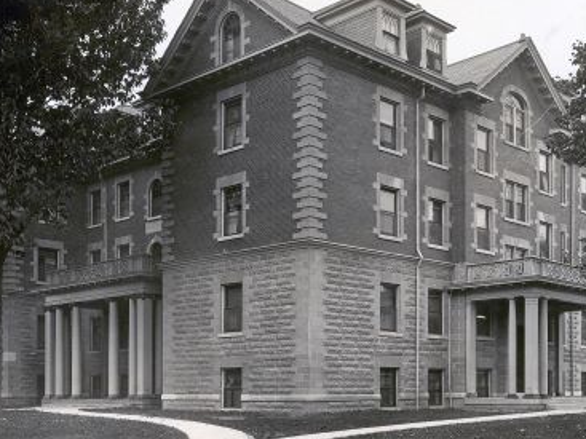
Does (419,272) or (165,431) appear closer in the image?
(165,431)

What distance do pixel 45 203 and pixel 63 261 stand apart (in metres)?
19.6

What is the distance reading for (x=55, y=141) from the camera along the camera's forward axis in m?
28.9

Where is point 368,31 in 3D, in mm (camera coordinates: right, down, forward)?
(2776, -6961, 32344)

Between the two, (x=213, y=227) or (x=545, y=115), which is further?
(x=545, y=115)

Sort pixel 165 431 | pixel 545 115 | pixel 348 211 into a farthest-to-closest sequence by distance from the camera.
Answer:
1. pixel 545 115
2. pixel 348 211
3. pixel 165 431

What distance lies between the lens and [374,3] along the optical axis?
32154 millimetres

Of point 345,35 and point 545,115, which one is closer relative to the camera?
point 345,35

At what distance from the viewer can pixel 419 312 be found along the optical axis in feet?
106

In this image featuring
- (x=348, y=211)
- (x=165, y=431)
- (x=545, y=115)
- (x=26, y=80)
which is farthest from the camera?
(x=545, y=115)

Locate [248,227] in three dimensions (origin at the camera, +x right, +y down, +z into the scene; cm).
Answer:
(-157, 28, 3102)

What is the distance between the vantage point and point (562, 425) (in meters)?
21.8

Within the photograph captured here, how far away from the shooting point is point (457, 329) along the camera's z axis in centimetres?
3376

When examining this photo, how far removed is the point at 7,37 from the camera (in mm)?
20774

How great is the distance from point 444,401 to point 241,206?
1074 cm

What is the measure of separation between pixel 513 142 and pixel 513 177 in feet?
5.07

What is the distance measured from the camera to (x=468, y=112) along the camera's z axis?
34903 millimetres

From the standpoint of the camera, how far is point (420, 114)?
110ft

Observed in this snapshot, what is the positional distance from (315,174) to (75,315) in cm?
1770

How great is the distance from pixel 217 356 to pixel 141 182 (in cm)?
1332

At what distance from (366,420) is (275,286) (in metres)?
7.29

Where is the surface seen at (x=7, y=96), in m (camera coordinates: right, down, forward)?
(-7.94, -3.42, 24.89)

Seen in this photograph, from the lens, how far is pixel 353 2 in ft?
106
